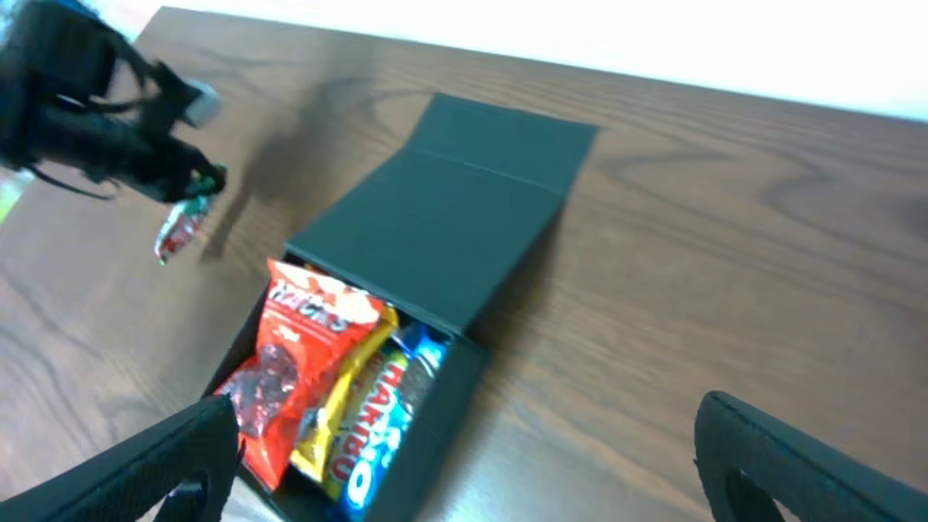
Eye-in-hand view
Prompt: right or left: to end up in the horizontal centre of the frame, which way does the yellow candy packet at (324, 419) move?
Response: Right

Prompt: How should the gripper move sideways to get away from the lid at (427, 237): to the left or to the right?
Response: Right

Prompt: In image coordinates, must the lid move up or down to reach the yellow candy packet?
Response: Down

